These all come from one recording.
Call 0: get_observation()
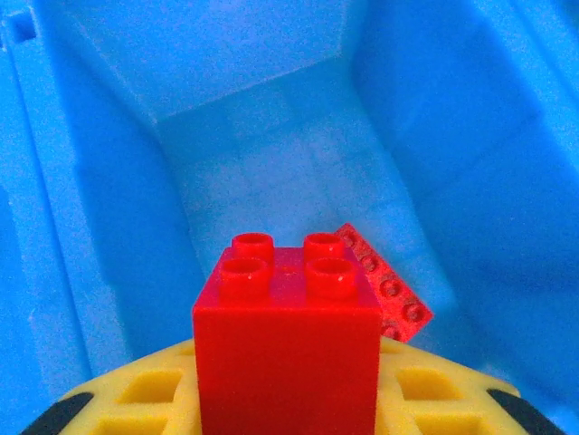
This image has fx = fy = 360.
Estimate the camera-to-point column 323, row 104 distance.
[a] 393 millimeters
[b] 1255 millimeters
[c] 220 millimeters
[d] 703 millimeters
c

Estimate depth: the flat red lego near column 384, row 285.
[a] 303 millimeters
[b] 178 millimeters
b

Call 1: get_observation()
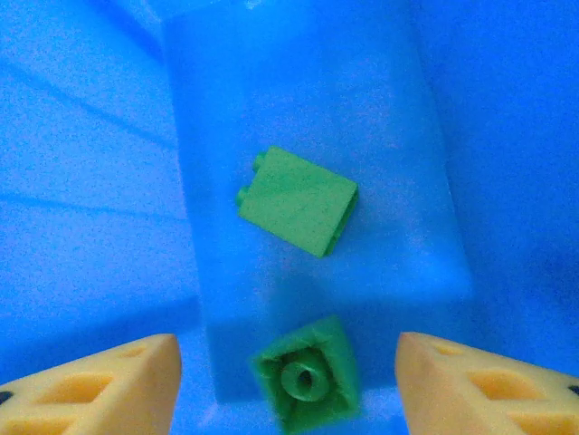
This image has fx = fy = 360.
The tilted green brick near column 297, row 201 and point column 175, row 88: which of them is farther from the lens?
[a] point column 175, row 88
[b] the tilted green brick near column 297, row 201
a

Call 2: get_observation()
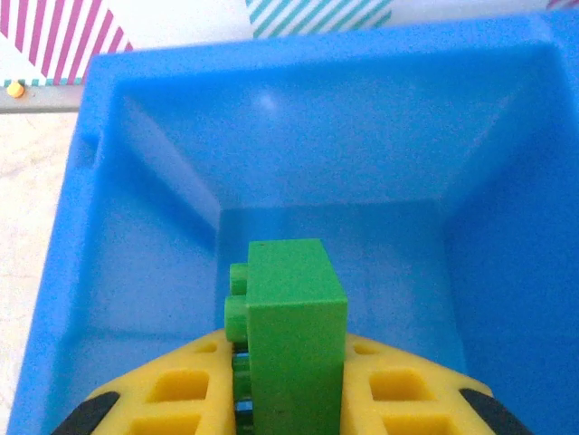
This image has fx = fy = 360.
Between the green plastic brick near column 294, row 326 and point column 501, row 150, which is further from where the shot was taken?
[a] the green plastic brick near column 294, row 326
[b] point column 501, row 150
b

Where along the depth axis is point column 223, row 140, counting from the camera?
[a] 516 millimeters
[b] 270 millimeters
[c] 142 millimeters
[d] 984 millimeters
c

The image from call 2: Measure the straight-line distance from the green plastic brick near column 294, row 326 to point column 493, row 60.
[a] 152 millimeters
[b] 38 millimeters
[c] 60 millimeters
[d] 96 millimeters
d

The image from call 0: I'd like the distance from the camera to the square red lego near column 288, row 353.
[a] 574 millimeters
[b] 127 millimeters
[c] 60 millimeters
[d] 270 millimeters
c

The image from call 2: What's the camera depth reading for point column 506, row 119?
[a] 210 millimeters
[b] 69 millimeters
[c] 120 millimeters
c

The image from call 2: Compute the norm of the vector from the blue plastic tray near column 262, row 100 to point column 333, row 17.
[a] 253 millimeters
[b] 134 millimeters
b

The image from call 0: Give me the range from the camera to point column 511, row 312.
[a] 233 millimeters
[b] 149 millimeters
b

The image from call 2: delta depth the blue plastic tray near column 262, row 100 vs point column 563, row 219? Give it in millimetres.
22 millimeters.

